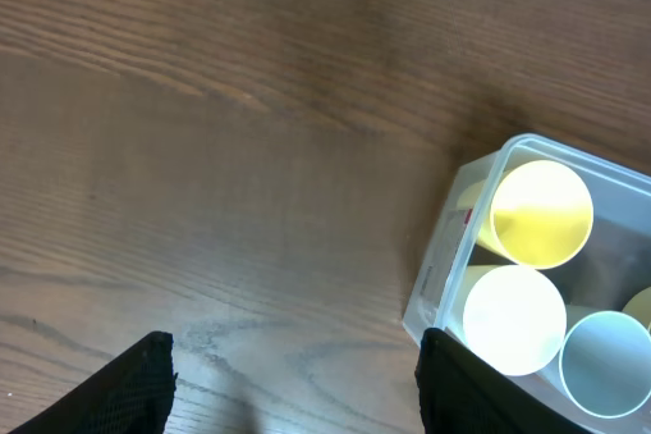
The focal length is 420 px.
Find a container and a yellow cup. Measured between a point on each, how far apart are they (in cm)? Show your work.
Container: at (643, 209), depth ~ 33.4 cm
Yellow cup: at (535, 228), depth ~ 32.4 cm
Offset across the image ~ 9.7 cm
Depth offset = 33.4 - 32.4 = 1.0 cm
Total distance = sqrt(offset across the image**2 + depth offset**2) = sqrt(9.7**2 + 1.0**2) = 9.8 cm
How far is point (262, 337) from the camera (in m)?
0.377
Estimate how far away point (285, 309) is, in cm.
37.8
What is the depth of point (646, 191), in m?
0.302
